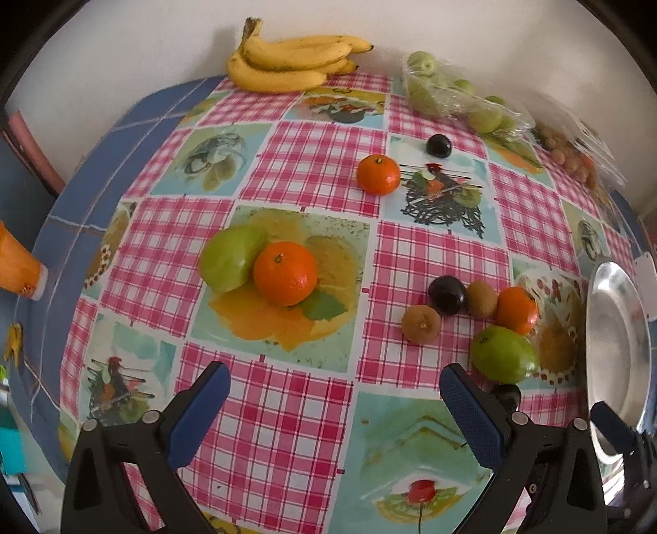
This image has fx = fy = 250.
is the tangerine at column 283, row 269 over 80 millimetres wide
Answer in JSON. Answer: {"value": false}
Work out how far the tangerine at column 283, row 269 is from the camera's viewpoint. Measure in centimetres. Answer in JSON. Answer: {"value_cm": 14.6}
